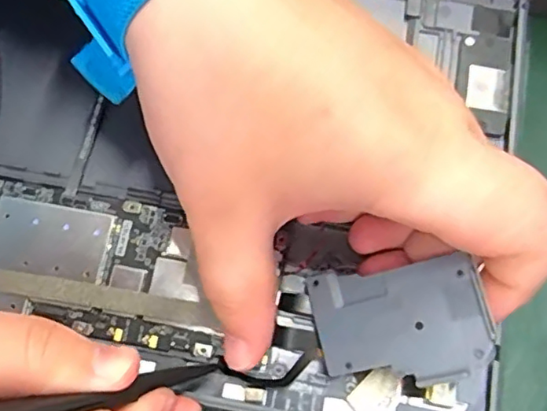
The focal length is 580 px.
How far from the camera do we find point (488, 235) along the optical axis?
13.4 cm

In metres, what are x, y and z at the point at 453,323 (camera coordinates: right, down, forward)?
(0.049, 0.033, 0.159)

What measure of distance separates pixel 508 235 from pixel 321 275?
0.060 m

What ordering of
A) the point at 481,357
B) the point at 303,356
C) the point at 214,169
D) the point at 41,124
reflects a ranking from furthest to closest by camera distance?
the point at 41,124 > the point at 303,356 > the point at 481,357 > the point at 214,169

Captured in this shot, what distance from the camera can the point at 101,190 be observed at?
0.629ft

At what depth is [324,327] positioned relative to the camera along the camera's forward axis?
0.176 meters

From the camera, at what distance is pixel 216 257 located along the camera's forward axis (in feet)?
0.487

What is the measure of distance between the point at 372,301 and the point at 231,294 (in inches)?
1.71

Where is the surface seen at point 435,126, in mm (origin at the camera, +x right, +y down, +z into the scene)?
(37, -18, 132)

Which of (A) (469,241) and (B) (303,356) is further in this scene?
(B) (303,356)

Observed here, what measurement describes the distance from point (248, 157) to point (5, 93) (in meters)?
0.116

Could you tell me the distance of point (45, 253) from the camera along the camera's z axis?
0.183 meters

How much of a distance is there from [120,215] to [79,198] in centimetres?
1.5

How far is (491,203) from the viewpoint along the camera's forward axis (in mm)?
131

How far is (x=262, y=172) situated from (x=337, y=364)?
0.235 feet

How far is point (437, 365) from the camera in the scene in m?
0.159

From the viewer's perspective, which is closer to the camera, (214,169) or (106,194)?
(214,169)

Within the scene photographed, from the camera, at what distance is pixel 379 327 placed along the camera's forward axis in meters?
0.167

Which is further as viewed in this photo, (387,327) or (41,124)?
(41,124)

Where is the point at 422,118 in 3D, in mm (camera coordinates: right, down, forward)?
(33, -19, 131)

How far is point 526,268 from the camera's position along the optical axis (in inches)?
5.65

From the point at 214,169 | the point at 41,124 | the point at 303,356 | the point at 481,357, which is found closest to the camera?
the point at 214,169
